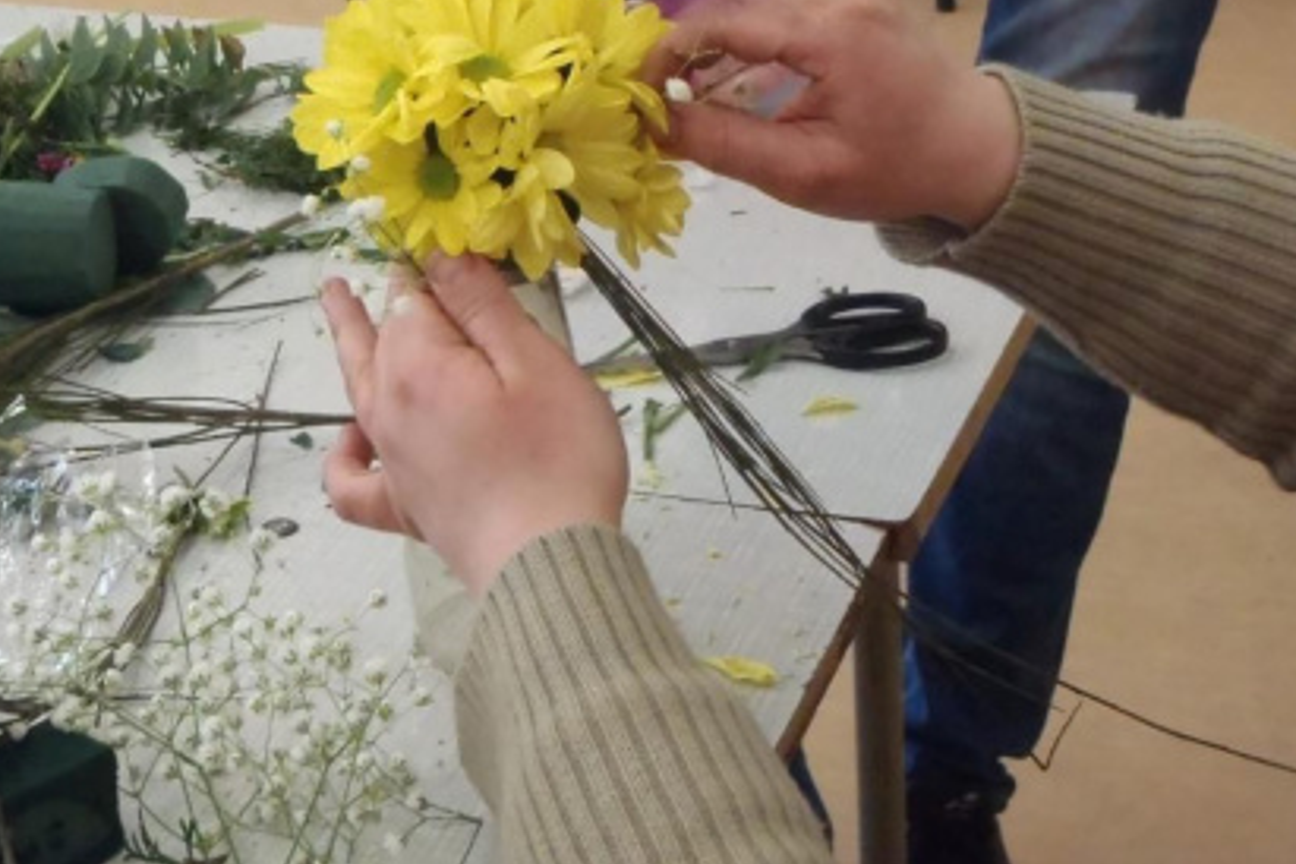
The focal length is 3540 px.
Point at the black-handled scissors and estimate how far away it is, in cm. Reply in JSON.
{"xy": [827, 335], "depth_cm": 167.3}
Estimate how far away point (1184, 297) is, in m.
1.516
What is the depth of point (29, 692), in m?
1.410
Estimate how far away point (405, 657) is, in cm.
146.9
